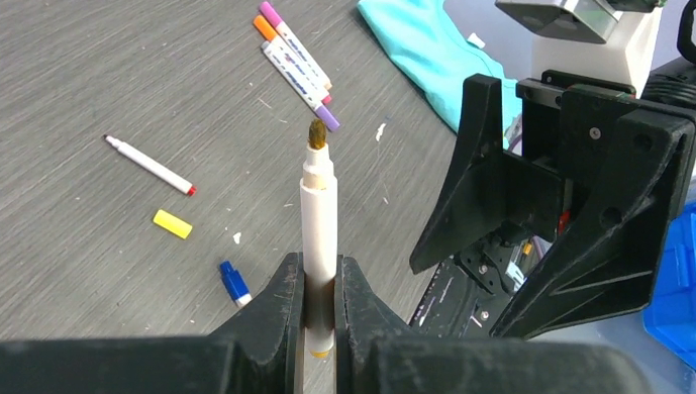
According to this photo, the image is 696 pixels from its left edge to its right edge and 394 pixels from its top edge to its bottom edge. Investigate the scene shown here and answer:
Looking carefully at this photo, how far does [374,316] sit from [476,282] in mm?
467

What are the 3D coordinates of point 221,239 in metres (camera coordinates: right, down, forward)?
(-0.111, 0.038, 0.377)

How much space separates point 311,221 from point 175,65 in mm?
367

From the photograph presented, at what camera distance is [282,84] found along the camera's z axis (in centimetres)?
48.1

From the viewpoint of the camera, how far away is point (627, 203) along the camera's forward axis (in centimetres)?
18.5

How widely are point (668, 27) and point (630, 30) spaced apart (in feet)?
1.73

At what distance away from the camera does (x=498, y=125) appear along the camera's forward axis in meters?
0.26

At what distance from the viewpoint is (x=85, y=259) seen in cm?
31.3

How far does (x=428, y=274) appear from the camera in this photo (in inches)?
19.51

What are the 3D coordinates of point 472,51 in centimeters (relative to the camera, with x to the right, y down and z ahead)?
(18.1, -21.3, 65.7)

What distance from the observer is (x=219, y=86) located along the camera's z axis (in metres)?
0.43

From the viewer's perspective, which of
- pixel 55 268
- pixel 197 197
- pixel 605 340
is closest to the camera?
pixel 55 268

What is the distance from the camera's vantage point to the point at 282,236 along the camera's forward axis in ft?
1.35

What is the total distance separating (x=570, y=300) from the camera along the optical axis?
21.5cm

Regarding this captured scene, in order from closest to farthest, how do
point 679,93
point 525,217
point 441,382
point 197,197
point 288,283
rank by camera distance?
point 441,382
point 288,283
point 679,93
point 525,217
point 197,197

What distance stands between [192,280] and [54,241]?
10.5 centimetres

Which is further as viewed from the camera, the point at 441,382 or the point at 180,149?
the point at 180,149

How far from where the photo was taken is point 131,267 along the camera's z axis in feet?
1.08

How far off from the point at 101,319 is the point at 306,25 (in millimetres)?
398

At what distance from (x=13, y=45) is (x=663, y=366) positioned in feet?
2.98

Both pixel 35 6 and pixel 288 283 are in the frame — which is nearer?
pixel 288 283

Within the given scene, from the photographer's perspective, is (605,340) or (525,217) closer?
(525,217)

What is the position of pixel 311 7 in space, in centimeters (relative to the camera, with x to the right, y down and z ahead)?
(-4.6, -23.7, 55.3)
